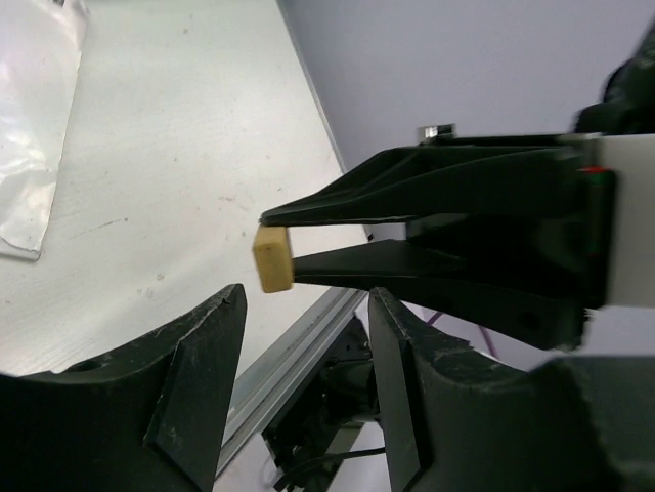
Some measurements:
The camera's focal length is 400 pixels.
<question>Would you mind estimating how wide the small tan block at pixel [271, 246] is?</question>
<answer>about 1.4 centimetres</answer>
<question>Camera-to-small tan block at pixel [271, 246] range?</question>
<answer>about 15.7 centimetres</answer>
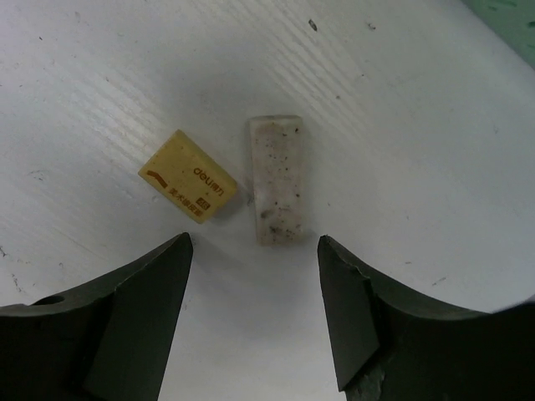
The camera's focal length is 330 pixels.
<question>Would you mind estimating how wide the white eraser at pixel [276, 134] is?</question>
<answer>about 1.9 centimetres</answer>
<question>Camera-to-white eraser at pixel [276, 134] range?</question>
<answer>about 12.3 centimetres</answer>
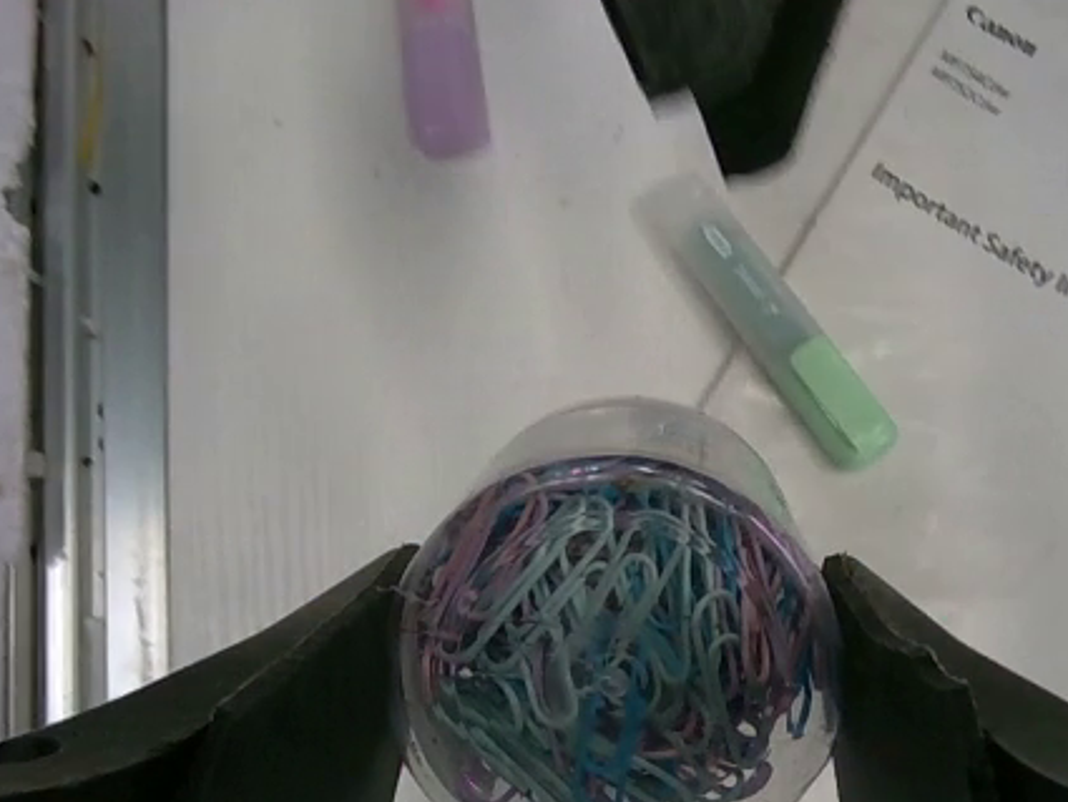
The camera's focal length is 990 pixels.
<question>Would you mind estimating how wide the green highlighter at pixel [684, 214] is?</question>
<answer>about 2.4 centimetres</answer>
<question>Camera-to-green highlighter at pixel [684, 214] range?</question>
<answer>about 35.5 centimetres</answer>
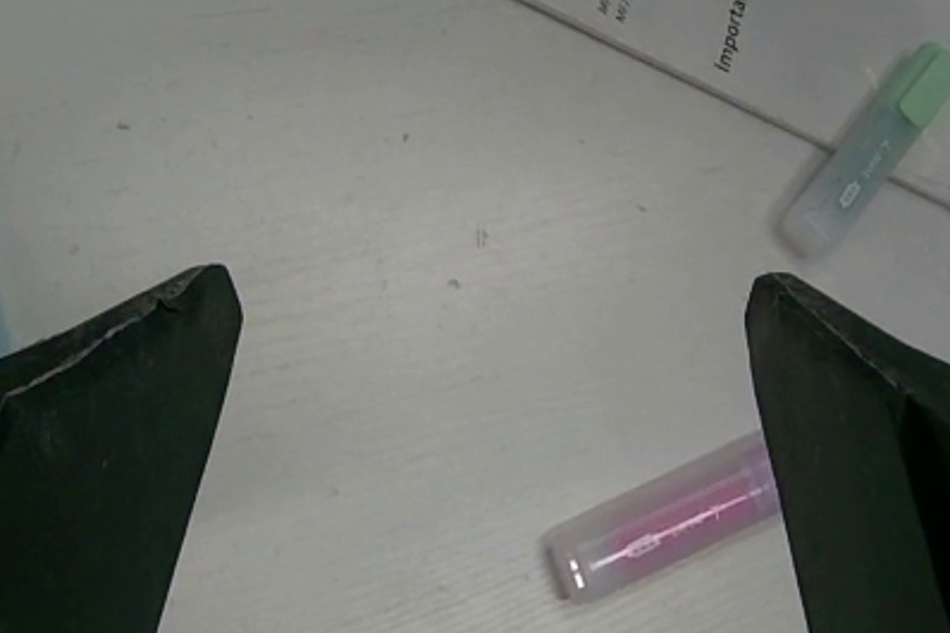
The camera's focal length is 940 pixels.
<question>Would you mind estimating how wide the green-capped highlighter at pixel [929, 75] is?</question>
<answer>about 2.5 centimetres</answer>
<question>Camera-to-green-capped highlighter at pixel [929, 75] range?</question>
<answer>about 40.1 centimetres</answer>
